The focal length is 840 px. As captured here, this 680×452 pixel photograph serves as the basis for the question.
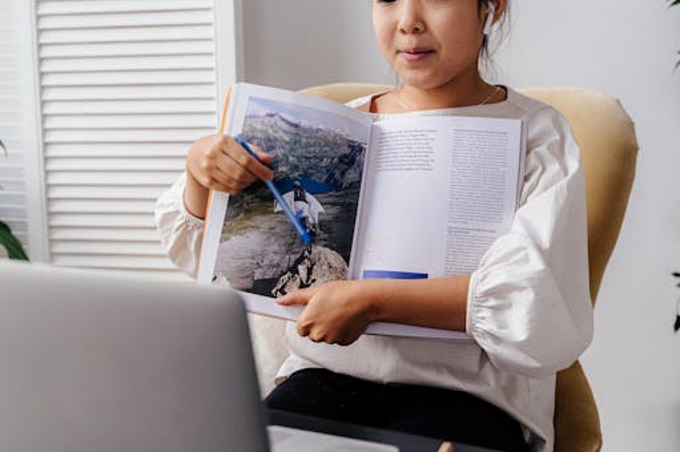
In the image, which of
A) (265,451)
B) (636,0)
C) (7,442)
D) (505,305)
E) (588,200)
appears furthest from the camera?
(636,0)

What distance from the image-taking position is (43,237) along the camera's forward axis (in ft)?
6.46

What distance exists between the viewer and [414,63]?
107 cm

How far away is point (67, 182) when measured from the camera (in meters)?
1.94

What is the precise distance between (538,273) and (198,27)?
1.16 meters

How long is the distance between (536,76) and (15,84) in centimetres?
119

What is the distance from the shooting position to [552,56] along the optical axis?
181cm

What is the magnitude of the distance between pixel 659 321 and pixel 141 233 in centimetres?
119

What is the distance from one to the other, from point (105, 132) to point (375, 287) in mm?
1164

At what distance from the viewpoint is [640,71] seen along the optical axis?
1779 millimetres

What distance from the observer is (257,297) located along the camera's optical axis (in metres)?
0.96

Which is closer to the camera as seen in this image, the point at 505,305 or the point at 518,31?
the point at 505,305

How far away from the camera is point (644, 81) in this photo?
1.78 meters

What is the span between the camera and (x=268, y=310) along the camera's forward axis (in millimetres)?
955

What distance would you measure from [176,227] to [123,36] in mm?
887

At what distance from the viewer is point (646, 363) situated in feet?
6.20

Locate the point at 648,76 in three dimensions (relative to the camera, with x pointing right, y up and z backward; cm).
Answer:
(67, 32, -178)

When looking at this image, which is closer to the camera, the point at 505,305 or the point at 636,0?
the point at 505,305

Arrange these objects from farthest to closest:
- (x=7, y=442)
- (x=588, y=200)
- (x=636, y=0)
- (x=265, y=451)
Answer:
(x=636, y=0) > (x=588, y=200) > (x=7, y=442) > (x=265, y=451)

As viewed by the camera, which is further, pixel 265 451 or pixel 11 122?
pixel 11 122

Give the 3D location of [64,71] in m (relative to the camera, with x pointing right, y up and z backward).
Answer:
(-0.62, 0.35, -1.91)

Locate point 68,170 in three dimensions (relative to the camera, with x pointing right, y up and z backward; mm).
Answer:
(-622, 127, -1940)

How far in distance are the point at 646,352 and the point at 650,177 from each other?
1.32ft
